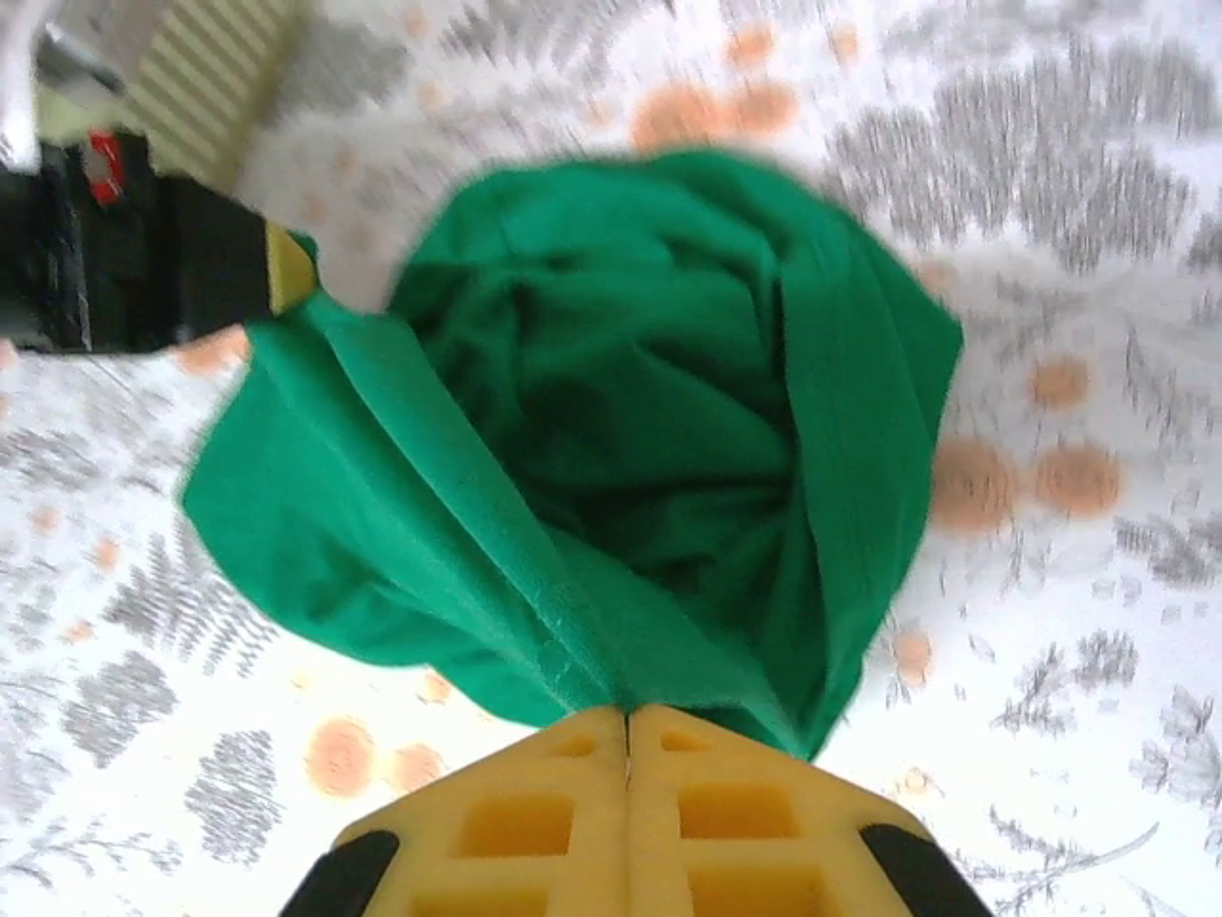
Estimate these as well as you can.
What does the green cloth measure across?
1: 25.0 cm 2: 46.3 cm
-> 1
